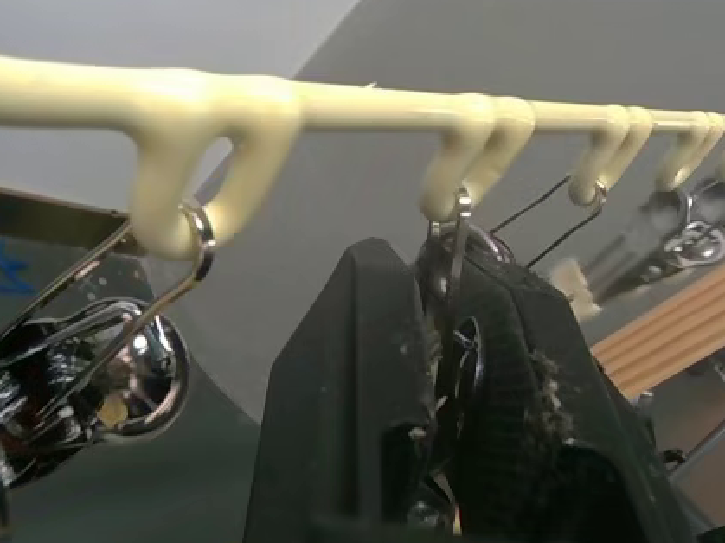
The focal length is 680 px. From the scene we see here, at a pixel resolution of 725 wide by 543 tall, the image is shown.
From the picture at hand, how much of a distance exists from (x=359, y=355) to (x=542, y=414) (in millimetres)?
19

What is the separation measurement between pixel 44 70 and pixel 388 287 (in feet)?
0.138

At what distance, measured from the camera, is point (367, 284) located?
0.078 metres

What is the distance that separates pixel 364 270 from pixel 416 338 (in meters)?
0.013

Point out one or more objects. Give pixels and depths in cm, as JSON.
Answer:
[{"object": "metal clip", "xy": [457, 272], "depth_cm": 8.8}]

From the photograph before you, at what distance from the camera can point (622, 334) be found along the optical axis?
0.525m

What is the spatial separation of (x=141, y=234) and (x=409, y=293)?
0.034 m

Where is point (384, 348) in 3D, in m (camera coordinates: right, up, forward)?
(0.002, -0.008, 0.069)

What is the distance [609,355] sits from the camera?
534mm

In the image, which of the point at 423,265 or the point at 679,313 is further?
the point at 679,313

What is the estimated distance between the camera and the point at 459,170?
0.293 feet

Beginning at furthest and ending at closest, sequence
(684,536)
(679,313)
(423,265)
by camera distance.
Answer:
(679,313)
(423,265)
(684,536)

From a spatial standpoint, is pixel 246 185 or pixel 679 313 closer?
pixel 246 185

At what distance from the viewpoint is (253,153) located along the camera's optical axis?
74mm

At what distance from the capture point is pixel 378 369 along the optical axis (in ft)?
0.221

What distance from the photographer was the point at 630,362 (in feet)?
1.720

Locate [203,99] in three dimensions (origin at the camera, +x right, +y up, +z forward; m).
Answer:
(-0.016, 0.018, 0.069)

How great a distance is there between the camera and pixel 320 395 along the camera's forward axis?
0.066 m
